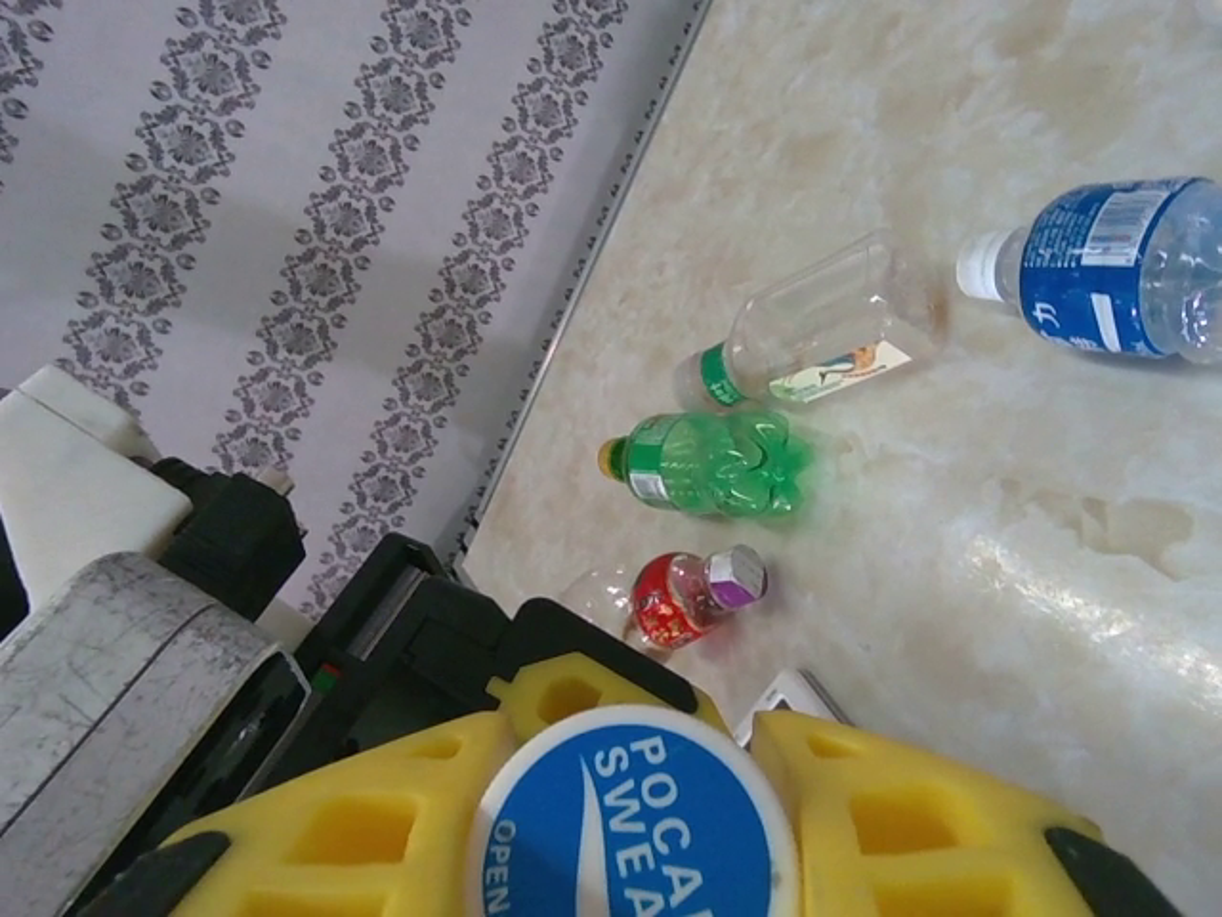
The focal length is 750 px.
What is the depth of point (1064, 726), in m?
0.291
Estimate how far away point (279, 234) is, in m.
0.664
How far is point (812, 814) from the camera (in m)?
0.067
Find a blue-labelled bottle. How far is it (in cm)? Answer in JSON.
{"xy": [1114, 272], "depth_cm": 26.4}
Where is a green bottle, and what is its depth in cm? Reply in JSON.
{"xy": [736, 467], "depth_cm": 41.2}
